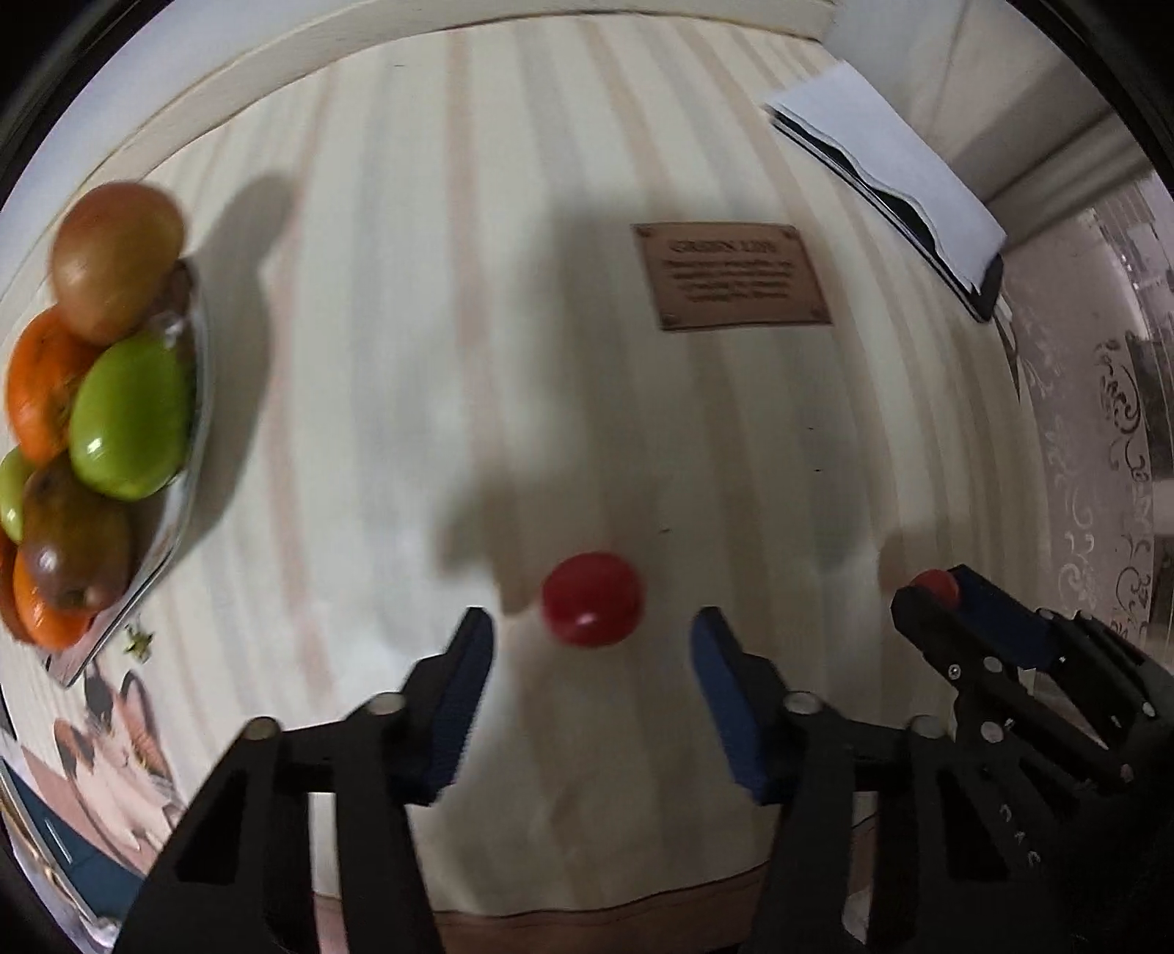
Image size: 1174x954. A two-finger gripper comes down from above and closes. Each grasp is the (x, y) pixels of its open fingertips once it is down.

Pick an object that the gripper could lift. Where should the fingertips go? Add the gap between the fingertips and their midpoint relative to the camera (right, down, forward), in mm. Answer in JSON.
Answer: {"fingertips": [[512, 618], [670, 568]], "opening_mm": 52, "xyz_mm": [0, 30, 138]}

